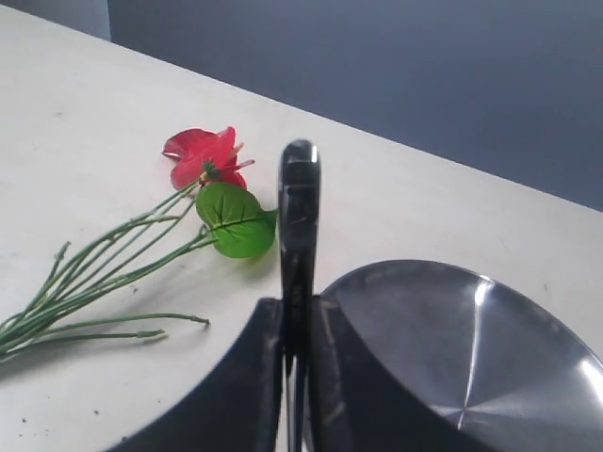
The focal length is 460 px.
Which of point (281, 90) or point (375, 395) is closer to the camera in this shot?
point (375, 395)

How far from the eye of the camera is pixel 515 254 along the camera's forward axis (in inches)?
19.29

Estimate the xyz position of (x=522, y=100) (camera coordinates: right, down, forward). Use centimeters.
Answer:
(37.0, -17.7, 77.9)

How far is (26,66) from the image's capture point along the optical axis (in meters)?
0.619

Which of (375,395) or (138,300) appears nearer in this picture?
(375,395)

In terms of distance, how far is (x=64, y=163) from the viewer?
480 mm

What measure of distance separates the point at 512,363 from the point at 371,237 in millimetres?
166

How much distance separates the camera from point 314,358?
0.086 metres

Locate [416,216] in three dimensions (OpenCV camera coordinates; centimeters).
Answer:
(12.9, 1.0, 51.3)

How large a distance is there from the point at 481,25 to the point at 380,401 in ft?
2.589

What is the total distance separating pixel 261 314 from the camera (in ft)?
0.343

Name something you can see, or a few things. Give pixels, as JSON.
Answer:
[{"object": "spoon", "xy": [299, 212]}]

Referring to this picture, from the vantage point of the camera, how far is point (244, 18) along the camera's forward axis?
2.895 ft

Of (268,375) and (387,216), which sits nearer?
(268,375)

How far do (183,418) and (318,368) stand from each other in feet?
0.083

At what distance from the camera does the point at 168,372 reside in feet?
1.065

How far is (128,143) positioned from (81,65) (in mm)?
205

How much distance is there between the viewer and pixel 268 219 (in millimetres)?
446
